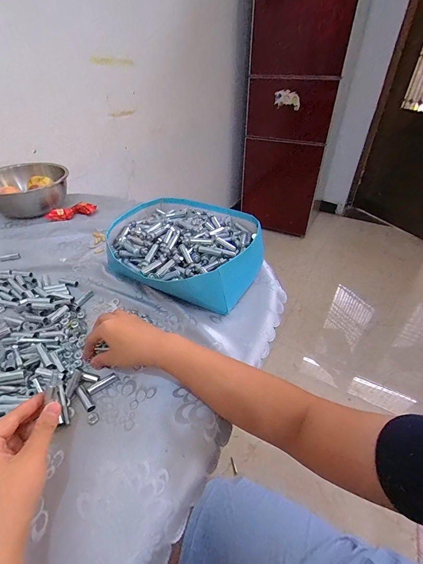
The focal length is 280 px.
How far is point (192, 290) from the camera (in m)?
0.523
